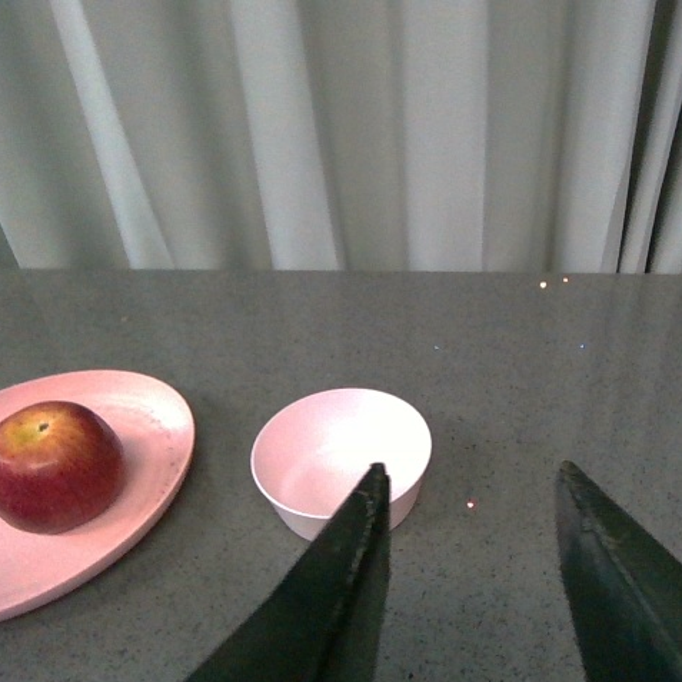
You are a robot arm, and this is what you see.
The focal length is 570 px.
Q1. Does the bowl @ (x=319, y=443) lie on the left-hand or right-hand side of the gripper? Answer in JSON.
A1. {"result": "left"}

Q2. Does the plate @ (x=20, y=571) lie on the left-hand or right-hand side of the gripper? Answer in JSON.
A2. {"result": "left"}

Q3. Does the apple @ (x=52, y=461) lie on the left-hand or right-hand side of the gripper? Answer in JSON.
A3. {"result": "left"}

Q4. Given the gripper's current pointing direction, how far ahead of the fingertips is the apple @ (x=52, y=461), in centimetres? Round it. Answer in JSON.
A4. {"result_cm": 20}

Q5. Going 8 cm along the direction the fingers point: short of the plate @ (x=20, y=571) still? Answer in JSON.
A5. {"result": true}

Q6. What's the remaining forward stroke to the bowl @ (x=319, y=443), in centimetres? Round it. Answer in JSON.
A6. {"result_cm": 27}

